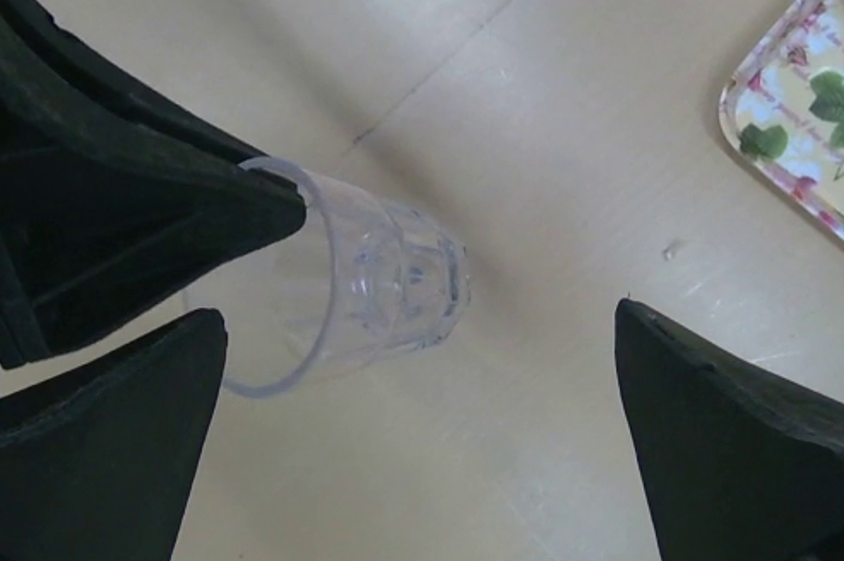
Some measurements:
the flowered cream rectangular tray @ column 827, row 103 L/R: Right
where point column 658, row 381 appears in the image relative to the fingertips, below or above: Below
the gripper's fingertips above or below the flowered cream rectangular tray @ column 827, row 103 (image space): Below
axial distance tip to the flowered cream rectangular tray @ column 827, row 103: 15.2 centimeters
